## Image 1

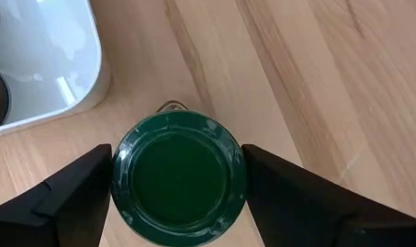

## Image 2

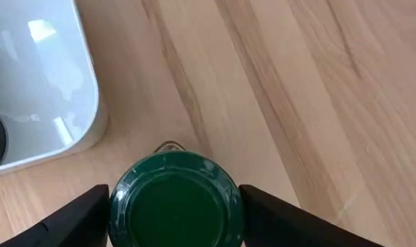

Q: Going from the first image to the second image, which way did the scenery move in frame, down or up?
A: down
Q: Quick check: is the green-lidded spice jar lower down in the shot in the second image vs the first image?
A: yes
